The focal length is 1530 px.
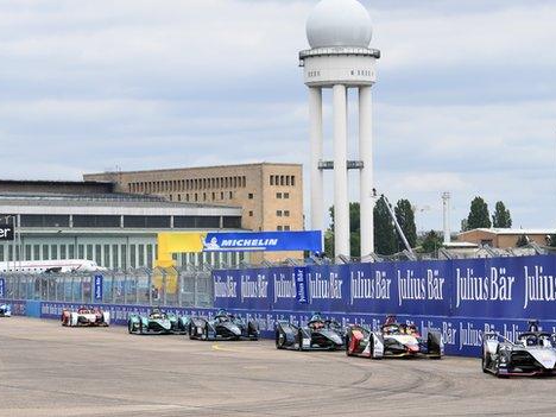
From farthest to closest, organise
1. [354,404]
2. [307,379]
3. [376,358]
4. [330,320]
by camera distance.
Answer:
[330,320] > [376,358] > [307,379] > [354,404]

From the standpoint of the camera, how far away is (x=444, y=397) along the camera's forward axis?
25.5 metres

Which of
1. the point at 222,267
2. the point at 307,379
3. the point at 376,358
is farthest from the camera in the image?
the point at 222,267

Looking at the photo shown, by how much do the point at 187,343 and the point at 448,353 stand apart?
38.9 ft

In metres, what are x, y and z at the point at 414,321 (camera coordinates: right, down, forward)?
(3.82, 3.17, 43.00)

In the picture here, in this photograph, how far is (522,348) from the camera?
30.4 m

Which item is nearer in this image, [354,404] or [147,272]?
[354,404]

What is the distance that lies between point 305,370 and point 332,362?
9.57 feet

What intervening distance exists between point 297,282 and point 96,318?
18.6 meters

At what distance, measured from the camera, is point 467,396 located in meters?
25.6

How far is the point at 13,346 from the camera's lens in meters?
48.6

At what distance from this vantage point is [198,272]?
63.6 m

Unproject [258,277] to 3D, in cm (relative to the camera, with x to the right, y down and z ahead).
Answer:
(-73, 256, 5702)

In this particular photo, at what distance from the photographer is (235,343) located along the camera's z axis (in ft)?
164

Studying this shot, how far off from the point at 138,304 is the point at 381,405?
47039 mm

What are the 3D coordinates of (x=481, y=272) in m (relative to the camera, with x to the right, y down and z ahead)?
(5.28, 1.66, 39.67)

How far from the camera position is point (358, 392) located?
1062 inches

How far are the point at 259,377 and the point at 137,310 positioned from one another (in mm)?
38321

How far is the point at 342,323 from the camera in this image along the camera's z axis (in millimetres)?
48191

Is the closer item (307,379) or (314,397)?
(314,397)

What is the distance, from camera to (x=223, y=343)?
1956 inches

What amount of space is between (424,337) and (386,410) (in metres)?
18.4
